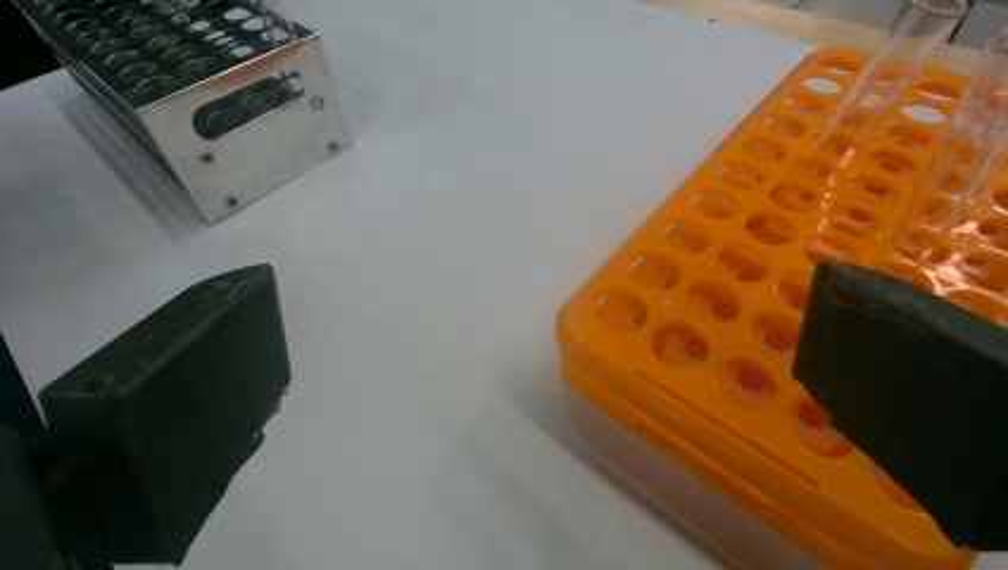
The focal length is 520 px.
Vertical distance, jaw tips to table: 101 mm.
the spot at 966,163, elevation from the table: 81 mm.
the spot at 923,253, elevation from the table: 48 mm.
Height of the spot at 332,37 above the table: 0 mm.
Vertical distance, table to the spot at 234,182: 18 mm.
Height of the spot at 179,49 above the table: 75 mm.
